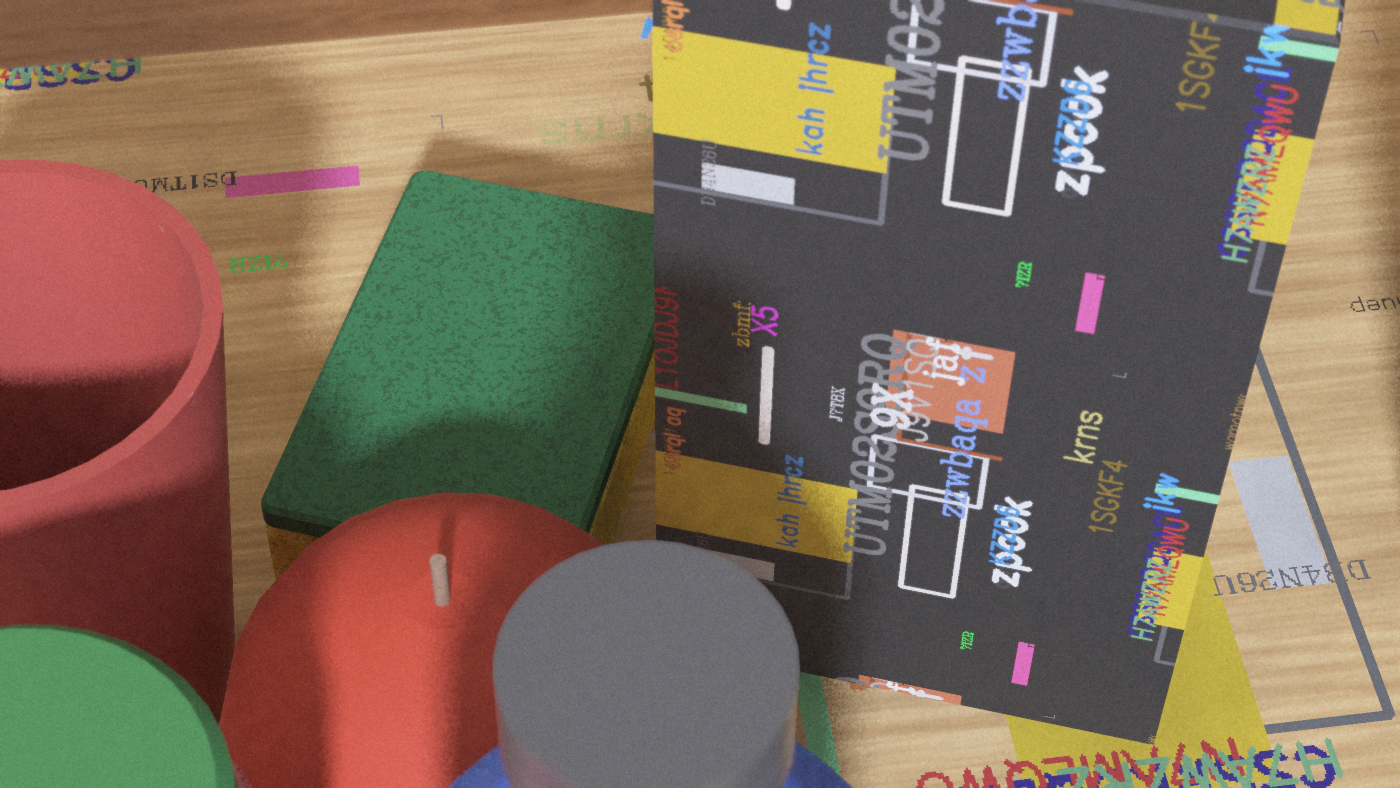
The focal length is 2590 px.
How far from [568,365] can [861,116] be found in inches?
5.24

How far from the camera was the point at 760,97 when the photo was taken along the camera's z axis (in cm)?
36.7

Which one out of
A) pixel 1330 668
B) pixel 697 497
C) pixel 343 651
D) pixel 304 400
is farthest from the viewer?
pixel 304 400

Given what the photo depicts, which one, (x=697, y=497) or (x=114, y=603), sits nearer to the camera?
(x=114, y=603)

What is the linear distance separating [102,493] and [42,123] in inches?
8.13

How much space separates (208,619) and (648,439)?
108mm

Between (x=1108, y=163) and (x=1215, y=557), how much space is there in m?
0.152

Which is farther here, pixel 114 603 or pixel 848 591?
pixel 848 591

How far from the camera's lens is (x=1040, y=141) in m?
0.360

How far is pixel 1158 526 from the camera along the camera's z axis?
417 mm

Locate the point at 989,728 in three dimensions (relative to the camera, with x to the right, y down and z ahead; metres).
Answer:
(0.052, 0.060, 0.467)

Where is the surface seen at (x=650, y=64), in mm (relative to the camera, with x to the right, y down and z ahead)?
(-11, -73, 578)

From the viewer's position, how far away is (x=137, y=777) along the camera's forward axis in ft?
1.025

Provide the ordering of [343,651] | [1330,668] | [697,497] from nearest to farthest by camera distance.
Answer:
[343,651] → [697,497] → [1330,668]

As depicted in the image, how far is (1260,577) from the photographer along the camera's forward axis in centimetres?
48.9

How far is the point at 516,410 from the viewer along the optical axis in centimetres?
47.8

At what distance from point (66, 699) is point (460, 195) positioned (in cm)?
21.1

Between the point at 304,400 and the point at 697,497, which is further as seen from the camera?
the point at 304,400

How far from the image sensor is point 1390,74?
57.8 cm

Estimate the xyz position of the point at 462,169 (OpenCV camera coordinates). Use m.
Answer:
(-0.051, -0.048, 0.557)

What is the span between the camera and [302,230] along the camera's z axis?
54.5 cm

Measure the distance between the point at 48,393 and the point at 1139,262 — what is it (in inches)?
7.56

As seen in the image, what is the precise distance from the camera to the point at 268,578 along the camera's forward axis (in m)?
0.487
